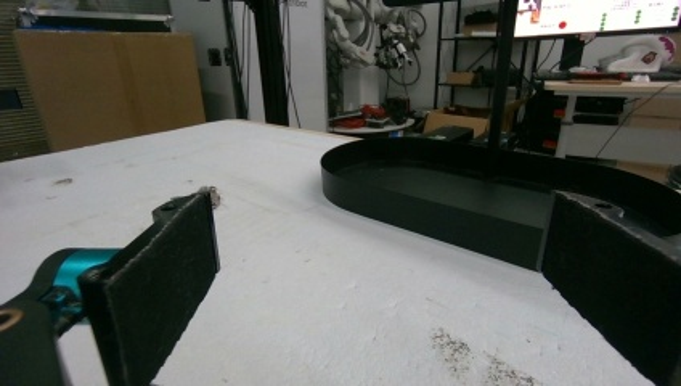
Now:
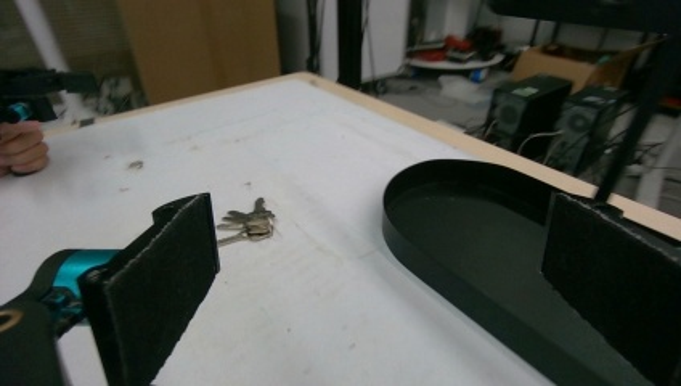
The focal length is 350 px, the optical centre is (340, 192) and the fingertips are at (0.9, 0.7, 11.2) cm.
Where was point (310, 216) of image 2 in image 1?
[254, 193]
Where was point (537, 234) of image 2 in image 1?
[456, 178]
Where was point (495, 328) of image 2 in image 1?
[434, 231]
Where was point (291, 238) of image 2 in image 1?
[237, 207]
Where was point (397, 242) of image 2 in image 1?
[341, 190]
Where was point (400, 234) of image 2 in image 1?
[346, 180]
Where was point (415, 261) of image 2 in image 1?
[358, 200]
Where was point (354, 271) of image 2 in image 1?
[301, 218]
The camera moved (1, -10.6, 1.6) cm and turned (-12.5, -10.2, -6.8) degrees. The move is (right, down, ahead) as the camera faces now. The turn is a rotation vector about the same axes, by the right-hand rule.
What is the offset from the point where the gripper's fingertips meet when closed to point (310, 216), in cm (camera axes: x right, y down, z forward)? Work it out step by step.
Same point in image 1: (254, 193)
Lens distortion: small
Corrected for the turn = (254, 193) rotated by (12.5, 10.2, 6.8) degrees = (322, 110)
Disparity in y = 110 - 216 = -106 px
Pixels from centre = 110 - 192 = -82 px
Depth = (focal length · move down - pixels from centre · move ahead) / disparity = (350 · (-10.6) - (-82) · 1.6) / (-106) = (-3710 - (-131.2)) / (-106) = -3578.8 / (-106) = 33.8 cm
Right of the camera = (x - centre x) · depth / focal length = (310 - 340) · 33.8 / 350 = -2.9 cm
Down from the camera = (y - centre y) · depth / focal length = (216 - 192) · 33.8 / 350 = 2.3 cm
Offset = (right, down, depth) - fingertips = (-2.9, 2.3, 33.8) - (0.9, 0.7, 11.2) = (-3.8, 1.6, 22.6) cm
Between the fingers? no
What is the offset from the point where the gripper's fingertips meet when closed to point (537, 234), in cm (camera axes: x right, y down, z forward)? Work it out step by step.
Same point in image 1: (456, 178)
Lens distortion: small
Corrected for the turn = (456, 178) rotated by (12.5, 10.2, 6.8) degrees = (541, 115)
Disparity in y = 115 - 234 = -119 px
Pixels from centre = 115 - 192 = -77 px
Depth = (focal length · move down - pixels from centre · move ahead) / disparity = (350 · (-10.6) - (-77) · 1.6) / (-119) = (-3710 - (-123.2)) / (-119) = -3586.8 / (-119) = 30.1 cm
Right of the camera = (x - centre x) · depth / focal length = (537 - 340) · 30.1 / 350 = 16.9 cm
Down from the camera = (y - centre y) · depth / focal length = (234 - 192) · 30.1 / 350 = 3.6 cm
Offset = (right, down, depth) - fingertips = (16.9, 3.6, 30.1) - (0.9, 0.7, 11.2) = (16.0, 2.9, 18.9) cm
Between the fingers? no
